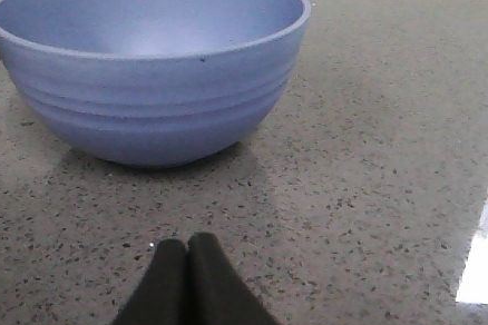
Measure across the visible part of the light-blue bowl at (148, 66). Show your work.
Physical size ≈ 12.0 cm
Opposite edges: (7, 67), (292, 67)
Apparent size = 292 - 7 = 285 px
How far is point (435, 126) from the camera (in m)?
0.30
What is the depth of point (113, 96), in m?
0.21
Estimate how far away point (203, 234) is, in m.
0.11
